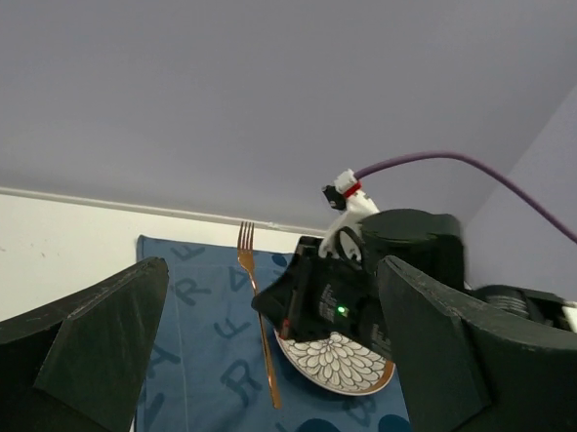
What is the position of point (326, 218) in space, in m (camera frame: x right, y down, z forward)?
(0.089, 0.007, 0.896)

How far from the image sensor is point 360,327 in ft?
1.001

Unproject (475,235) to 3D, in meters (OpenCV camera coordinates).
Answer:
(0.501, 0.052, 1.018)

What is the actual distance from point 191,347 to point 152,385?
7.4cm

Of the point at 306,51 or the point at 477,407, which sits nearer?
the point at 477,407

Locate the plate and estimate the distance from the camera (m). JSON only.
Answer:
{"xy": [343, 363], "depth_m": 0.587}

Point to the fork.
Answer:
(259, 321)

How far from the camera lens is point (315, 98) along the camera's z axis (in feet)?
2.317

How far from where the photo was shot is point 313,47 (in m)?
0.648

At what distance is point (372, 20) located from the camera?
645 millimetres

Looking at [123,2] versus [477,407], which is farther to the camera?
[123,2]

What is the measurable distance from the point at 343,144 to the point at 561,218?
511mm

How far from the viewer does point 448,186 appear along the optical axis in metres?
0.937

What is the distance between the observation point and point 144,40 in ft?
1.893

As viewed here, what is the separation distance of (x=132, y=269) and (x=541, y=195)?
3.223 ft

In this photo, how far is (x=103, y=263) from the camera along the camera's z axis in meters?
0.584

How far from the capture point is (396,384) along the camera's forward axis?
601mm

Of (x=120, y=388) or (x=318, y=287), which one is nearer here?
(x=120, y=388)

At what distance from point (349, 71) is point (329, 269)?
473 millimetres
